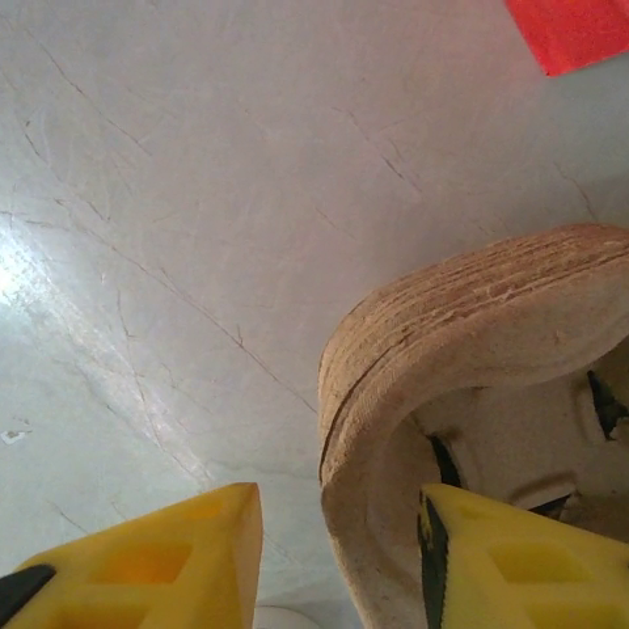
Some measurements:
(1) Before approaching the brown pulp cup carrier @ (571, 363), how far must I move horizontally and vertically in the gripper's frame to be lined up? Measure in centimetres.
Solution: Right 4.2 cm, up 2.3 cm
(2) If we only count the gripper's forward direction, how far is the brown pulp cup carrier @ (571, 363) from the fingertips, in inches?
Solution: About 0.5 in
